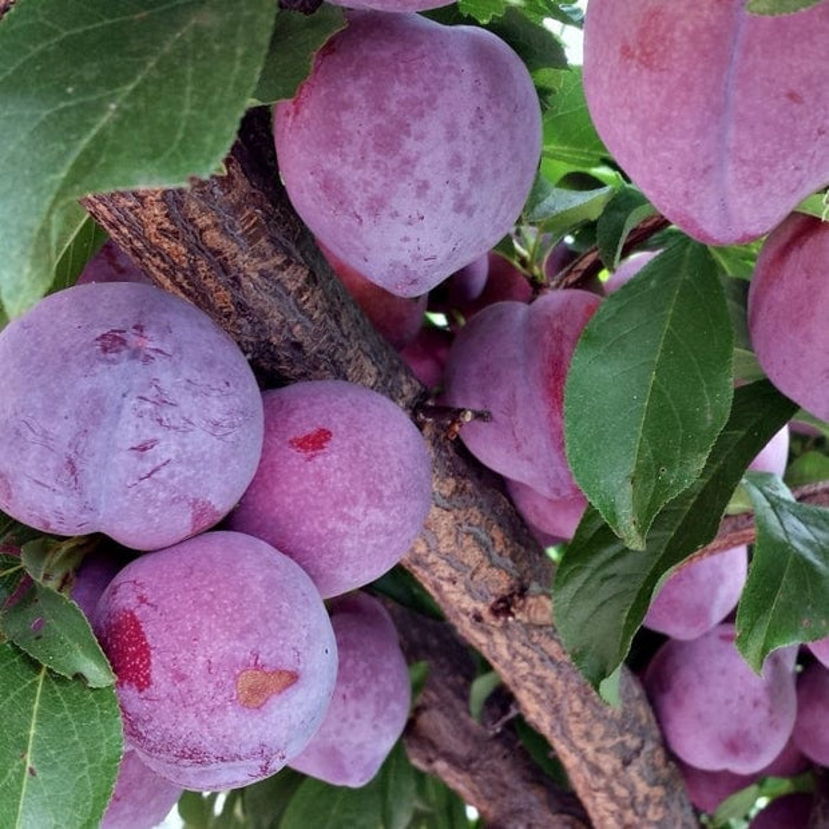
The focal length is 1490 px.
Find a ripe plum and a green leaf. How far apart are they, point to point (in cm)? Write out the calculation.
Ripe plum: pixel (411, 147), depth ~ 28.9 cm
Green leaf: pixel (650, 388), depth ~ 31.5 cm
Difference in the image plane ~ 6.8 cm
Depth difference = 31.5 - 28.9 = 2.6 cm
Distance = sqrt(difference in the image plane**2 + depth difference**2) = sqrt(6.8**2 + 2.6**2) = 7.3 cm
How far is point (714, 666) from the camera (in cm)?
44.4
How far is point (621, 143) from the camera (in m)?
0.264
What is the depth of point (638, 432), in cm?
31.0
